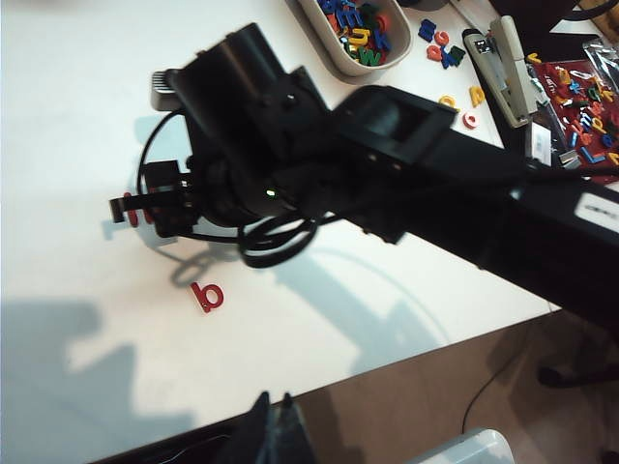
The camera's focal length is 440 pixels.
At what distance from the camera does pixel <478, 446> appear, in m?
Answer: Around 0.532 m
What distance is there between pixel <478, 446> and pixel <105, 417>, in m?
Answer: Around 0.418 m
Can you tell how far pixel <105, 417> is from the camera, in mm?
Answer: Around 368 mm
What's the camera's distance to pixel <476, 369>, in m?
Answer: Around 1.464 m
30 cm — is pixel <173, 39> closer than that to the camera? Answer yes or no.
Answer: No
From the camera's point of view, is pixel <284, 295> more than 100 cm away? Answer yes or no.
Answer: No
